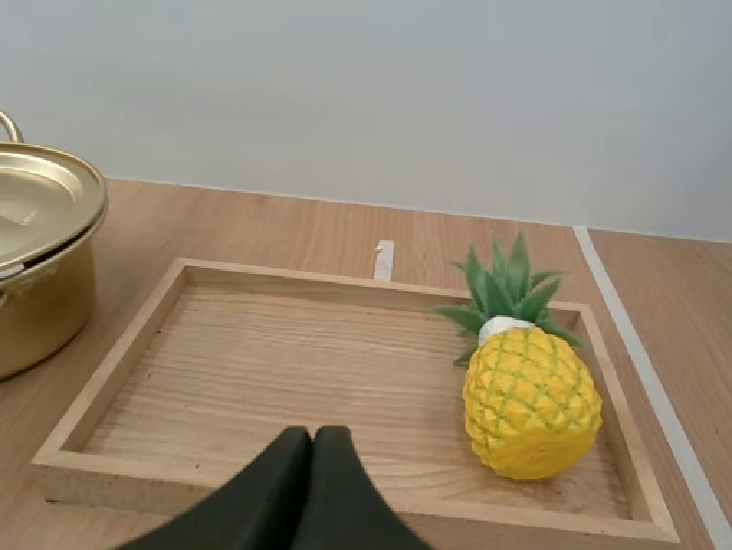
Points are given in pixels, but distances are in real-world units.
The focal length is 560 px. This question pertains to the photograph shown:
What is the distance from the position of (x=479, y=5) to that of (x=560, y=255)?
0.19 metres

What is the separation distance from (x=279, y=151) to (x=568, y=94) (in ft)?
0.76

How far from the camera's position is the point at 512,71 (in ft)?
1.36

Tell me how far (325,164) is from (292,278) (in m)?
0.16

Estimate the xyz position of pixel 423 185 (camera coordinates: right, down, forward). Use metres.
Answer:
(0.049, -0.075, 0.472)

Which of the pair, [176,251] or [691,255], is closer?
[176,251]

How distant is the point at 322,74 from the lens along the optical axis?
0.43m

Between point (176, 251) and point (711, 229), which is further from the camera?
point (711, 229)

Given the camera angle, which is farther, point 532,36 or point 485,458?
point 532,36

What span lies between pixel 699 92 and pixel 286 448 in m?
0.44

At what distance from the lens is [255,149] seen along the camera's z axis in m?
0.47

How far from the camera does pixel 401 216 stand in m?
0.47

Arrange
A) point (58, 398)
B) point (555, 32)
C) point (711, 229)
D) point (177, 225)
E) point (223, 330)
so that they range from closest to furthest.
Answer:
point (58, 398) → point (223, 330) → point (555, 32) → point (177, 225) → point (711, 229)

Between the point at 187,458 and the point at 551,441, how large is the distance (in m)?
0.16

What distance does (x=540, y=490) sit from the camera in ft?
0.80

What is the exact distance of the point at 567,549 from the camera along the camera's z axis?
8.55 inches

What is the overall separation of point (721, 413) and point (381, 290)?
0.20 meters

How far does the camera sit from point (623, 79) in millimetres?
410

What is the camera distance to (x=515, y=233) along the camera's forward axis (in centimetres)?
46.1

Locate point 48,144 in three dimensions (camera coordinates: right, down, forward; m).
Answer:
(-0.271, -0.111, 0.484)

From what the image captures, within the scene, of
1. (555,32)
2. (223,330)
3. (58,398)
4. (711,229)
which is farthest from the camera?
(711,229)

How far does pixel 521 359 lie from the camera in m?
0.23

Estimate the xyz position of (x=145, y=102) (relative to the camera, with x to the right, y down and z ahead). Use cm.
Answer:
(-17.6, -13.7, 45.5)
